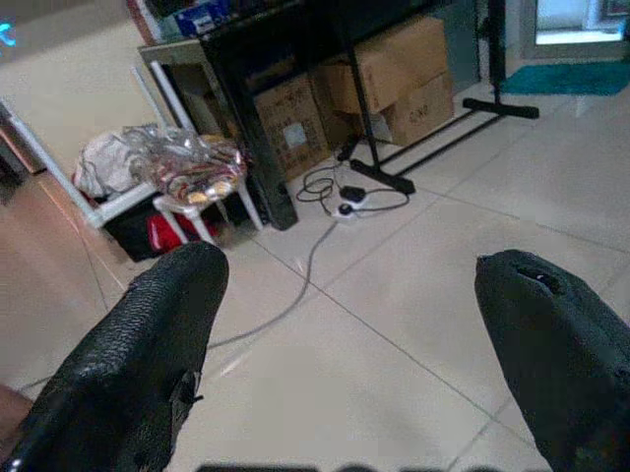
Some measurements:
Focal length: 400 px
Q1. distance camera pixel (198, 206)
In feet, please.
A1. 4.2 feet

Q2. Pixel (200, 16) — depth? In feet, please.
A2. 4.6 feet

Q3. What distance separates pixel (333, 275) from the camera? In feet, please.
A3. 3.9 feet

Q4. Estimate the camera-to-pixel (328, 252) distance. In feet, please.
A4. 4.2 feet

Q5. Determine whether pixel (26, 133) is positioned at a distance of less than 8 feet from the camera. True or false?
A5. true

